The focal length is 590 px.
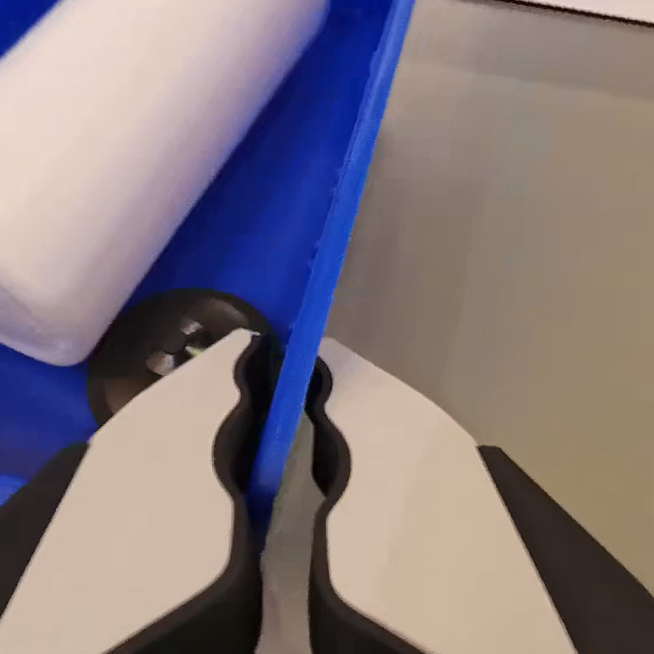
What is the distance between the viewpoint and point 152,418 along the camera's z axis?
0.095 meters

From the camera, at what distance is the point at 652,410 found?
0.753ft

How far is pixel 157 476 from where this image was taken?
84 mm

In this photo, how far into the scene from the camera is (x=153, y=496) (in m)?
0.080

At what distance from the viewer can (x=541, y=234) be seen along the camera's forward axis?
277mm

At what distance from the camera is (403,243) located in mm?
276
